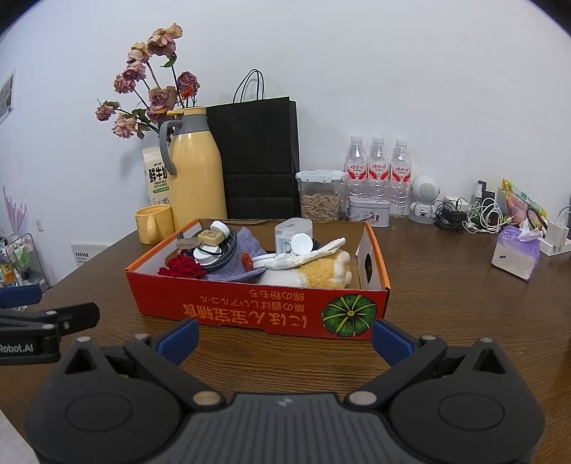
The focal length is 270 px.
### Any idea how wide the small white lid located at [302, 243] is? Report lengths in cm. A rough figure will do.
About 3 centimetres.

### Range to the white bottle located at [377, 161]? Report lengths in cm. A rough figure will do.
About 66 centimetres.

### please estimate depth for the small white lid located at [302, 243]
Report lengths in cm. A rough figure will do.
About 32 centimetres.

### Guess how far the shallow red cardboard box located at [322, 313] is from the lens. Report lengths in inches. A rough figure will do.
About 11 inches.

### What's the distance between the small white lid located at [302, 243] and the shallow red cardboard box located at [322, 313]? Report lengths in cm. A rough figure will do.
About 9 centimetres.

